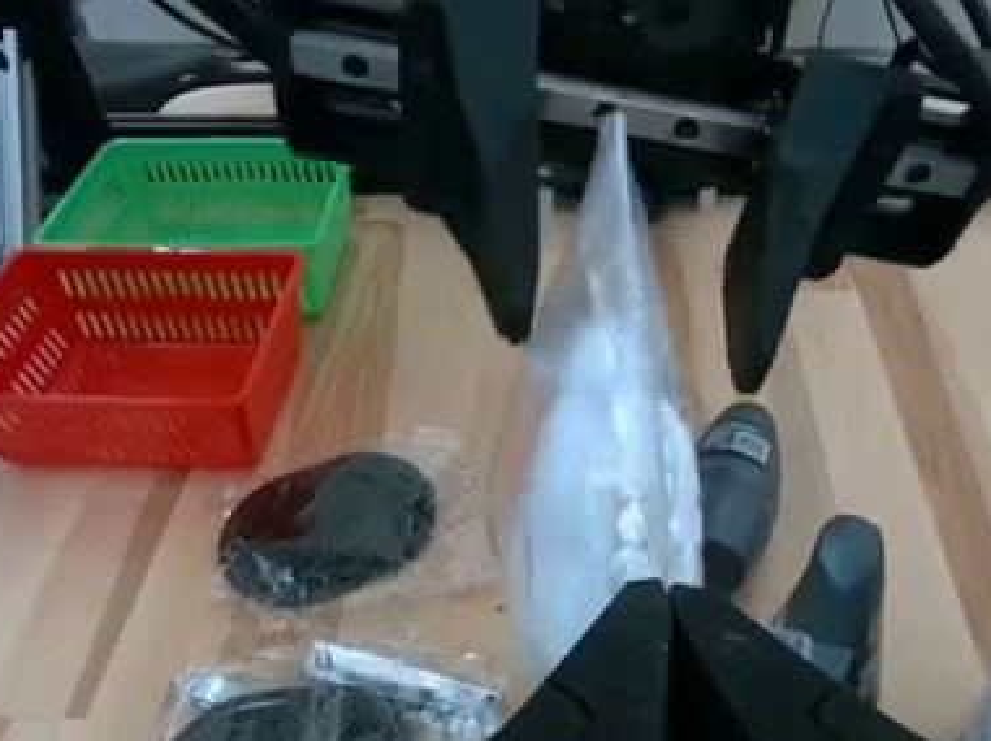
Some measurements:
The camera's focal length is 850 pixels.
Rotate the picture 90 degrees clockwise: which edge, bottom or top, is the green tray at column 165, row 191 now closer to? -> top
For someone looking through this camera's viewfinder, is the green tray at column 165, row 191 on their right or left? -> left
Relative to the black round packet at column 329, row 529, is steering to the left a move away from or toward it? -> toward
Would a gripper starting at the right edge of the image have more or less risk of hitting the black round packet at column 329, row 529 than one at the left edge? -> less
